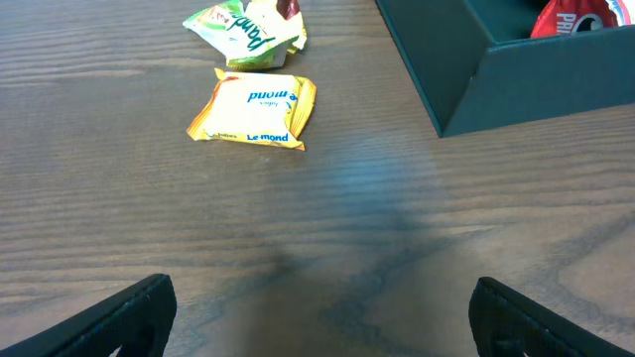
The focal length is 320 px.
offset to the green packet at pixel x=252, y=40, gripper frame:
Left 2 inches, up 2 inches, forward 7 inches.
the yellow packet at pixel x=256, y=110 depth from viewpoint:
9 inches.
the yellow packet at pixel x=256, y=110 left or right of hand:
Left.
